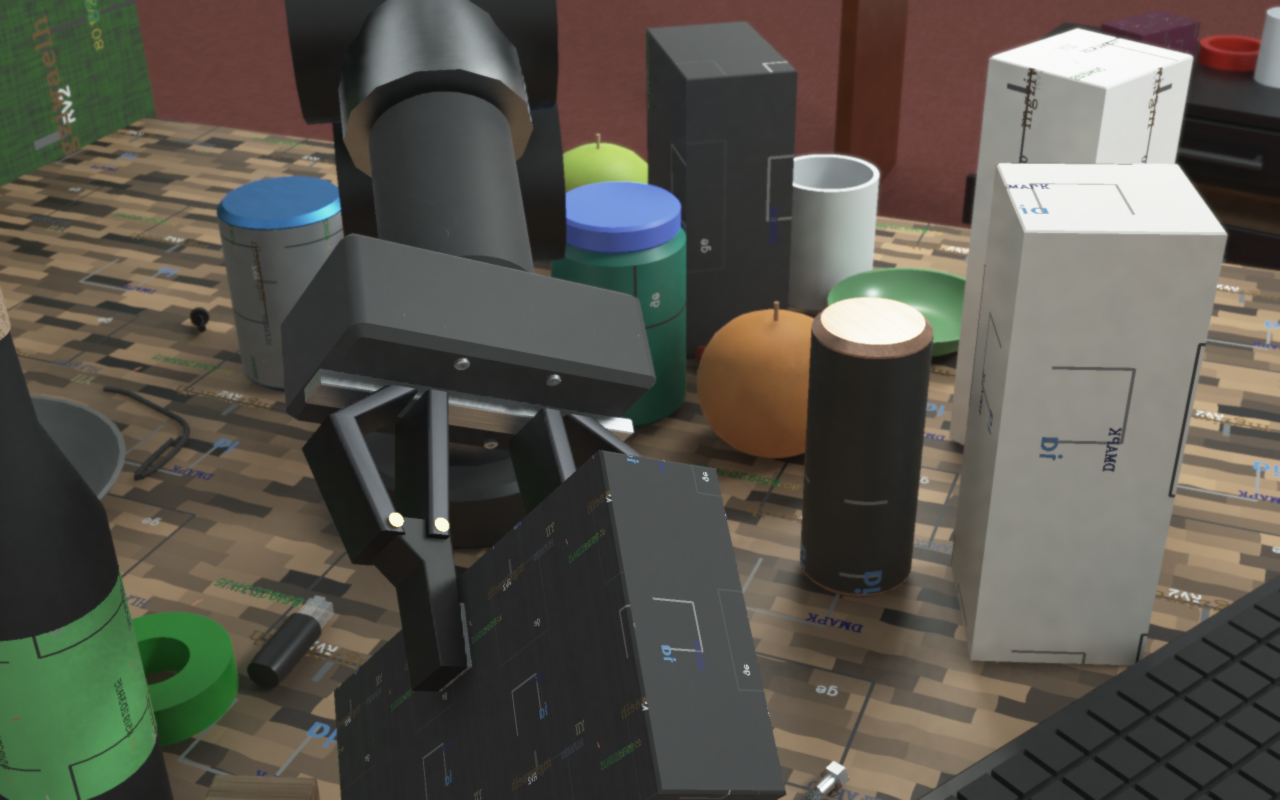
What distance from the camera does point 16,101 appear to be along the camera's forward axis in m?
1.163

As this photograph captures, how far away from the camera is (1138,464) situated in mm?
589

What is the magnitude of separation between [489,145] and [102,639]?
0.219m

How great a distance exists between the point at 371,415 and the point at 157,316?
55.6 cm

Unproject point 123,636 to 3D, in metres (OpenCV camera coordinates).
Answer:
(-0.183, 0.084, 0.518)

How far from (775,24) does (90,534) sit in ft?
12.610

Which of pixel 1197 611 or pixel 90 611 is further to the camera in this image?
pixel 1197 611

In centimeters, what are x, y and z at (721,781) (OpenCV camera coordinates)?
(2.0, 9.2, 35.2)

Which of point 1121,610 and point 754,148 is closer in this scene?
point 1121,610

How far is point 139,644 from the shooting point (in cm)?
63.5

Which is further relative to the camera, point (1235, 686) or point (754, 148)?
point (754, 148)

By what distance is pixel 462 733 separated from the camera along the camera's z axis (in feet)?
1.392

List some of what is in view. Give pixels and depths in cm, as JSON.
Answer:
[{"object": "can", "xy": [864, 444], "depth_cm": 63.9}, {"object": "box", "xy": [724, 165], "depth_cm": 83.6}]

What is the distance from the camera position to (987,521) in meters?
0.608

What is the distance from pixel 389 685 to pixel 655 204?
0.383 metres

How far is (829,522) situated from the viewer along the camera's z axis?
0.667 metres

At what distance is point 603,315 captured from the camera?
1.648ft

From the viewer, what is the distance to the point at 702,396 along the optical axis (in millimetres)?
776
